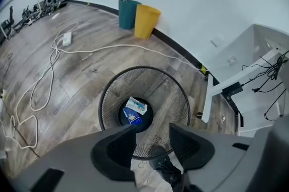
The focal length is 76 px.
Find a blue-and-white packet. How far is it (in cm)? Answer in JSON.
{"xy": [136, 108], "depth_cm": 39.2}
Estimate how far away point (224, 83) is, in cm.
51.9
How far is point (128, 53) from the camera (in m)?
0.601
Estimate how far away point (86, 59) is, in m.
0.452
